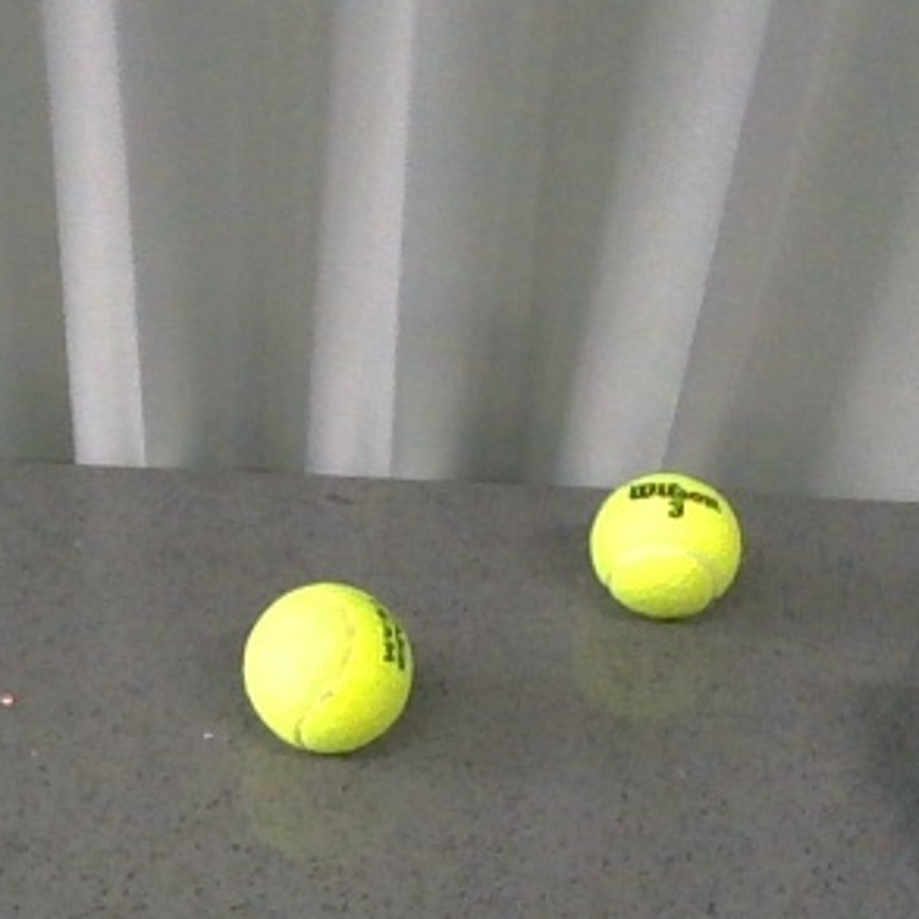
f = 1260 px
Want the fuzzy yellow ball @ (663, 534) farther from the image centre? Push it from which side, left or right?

left

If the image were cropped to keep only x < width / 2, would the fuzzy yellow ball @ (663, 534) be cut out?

yes

